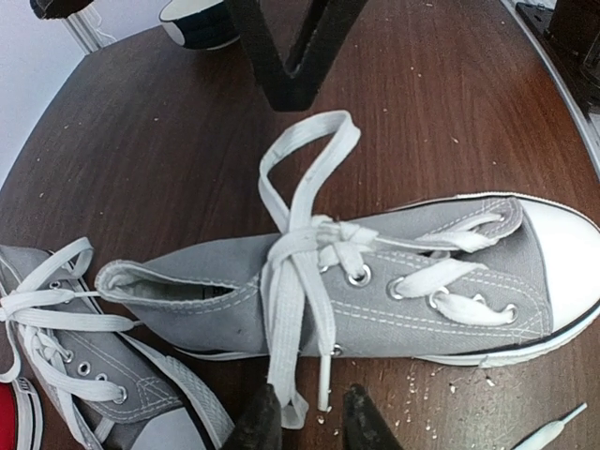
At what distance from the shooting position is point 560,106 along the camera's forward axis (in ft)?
0.649

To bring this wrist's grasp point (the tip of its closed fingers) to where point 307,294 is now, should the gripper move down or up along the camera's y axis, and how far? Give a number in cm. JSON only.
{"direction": "up", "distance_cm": 3.3}

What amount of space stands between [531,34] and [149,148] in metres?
0.423

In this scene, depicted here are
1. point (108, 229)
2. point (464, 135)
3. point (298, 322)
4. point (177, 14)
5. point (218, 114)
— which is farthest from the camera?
point (177, 14)

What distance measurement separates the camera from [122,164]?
0.841 feet

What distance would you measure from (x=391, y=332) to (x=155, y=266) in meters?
0.113

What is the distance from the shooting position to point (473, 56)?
23.6 cm

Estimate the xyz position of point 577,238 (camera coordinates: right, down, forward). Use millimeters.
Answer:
(129, 2, 113)

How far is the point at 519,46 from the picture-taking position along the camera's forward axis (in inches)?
9.31

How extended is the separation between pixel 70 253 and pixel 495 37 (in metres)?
0.421

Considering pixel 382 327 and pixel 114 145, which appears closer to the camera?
pixel 382 327

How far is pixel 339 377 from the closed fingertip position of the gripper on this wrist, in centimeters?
6.5

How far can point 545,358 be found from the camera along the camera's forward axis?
0.131 meters

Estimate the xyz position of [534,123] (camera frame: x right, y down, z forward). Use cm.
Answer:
(18.0, -8.8, 19.5)

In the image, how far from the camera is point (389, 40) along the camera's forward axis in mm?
263

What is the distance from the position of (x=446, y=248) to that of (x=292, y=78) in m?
0.089

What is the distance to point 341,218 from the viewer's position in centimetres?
19.0

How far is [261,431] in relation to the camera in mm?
68

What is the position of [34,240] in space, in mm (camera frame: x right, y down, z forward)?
(-289, 6, 246)

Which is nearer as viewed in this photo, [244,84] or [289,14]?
[244,84]

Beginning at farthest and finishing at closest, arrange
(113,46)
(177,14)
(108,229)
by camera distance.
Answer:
(113,46)
(177,14)
(108,229)

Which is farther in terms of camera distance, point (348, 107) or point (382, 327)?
point (348, 107)

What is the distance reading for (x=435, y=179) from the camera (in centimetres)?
19.0

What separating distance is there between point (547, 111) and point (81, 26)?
758 mm

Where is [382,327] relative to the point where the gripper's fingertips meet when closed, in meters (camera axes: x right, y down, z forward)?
(0.027, -0.018, 0.021)

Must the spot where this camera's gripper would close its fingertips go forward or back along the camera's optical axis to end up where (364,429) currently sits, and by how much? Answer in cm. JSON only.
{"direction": "back", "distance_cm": 2.5}

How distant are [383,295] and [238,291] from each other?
0.182 feet
